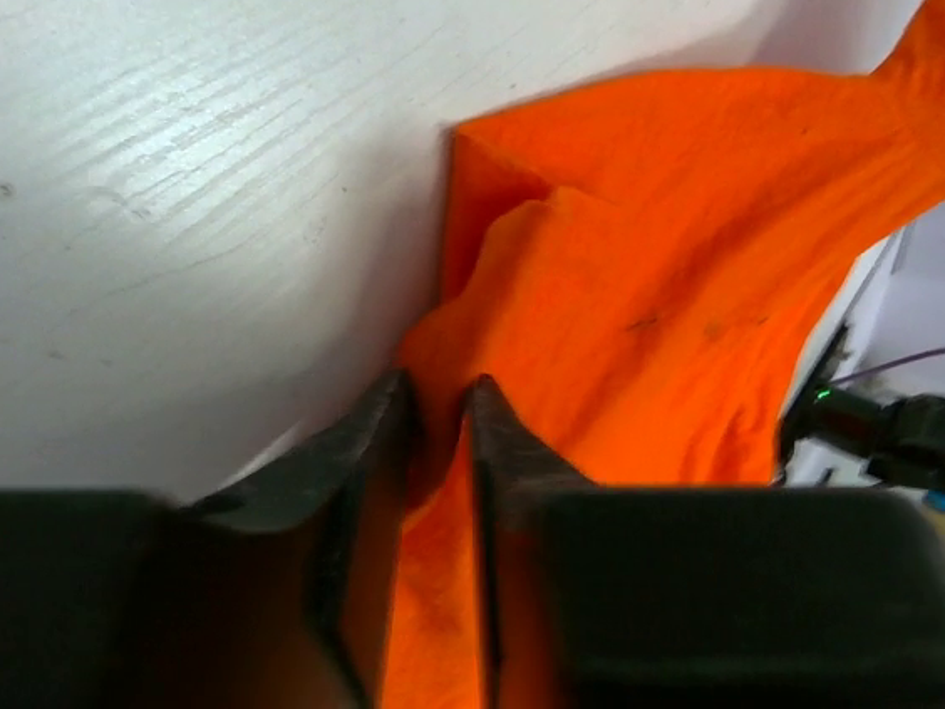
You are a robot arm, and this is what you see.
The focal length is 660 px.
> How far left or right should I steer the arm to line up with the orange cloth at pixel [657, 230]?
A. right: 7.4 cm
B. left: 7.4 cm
A
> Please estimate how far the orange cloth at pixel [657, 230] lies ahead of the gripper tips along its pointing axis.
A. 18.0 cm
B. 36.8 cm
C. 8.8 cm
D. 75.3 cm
C
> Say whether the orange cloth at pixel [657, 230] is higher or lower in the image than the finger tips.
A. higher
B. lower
A
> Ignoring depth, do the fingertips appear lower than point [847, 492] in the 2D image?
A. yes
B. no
B
